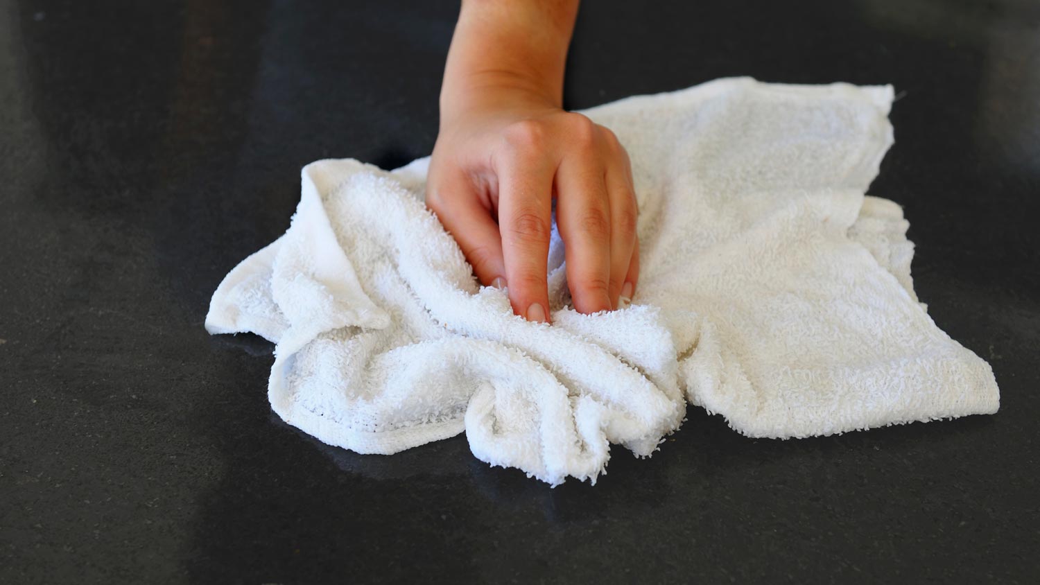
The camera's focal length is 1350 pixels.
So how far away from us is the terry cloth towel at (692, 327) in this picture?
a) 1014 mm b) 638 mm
b
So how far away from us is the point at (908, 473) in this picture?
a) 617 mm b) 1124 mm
a
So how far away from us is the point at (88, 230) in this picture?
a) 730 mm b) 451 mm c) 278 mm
a
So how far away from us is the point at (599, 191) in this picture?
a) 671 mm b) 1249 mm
a
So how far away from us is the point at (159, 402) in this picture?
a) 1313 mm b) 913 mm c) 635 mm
c
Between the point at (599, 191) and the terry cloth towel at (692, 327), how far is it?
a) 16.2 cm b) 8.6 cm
b
